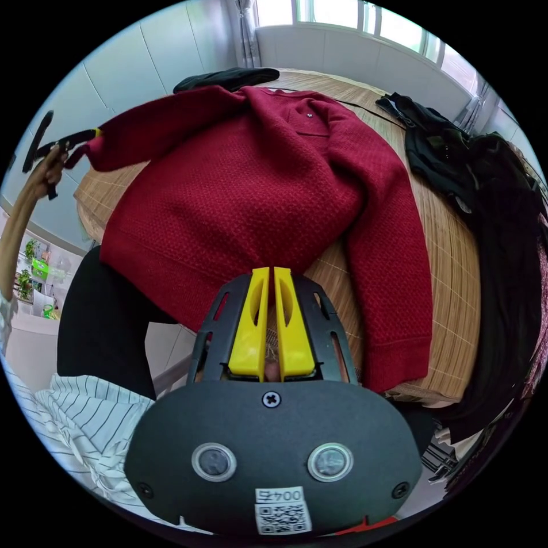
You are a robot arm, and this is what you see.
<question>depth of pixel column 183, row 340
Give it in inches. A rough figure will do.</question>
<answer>roughly 32 in</answer>
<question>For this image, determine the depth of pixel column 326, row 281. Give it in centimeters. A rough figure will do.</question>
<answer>roughly 21 cm</answer>
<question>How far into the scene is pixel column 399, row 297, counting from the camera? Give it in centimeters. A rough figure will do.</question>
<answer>roughly 19 cm</answer>
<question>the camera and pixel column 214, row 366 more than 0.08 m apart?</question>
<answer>nope</answer>
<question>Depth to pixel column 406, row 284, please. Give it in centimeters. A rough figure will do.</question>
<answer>roughly 19 cm</answer>
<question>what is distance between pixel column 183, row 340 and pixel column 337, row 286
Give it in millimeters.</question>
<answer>roughly 952 mm</answer>
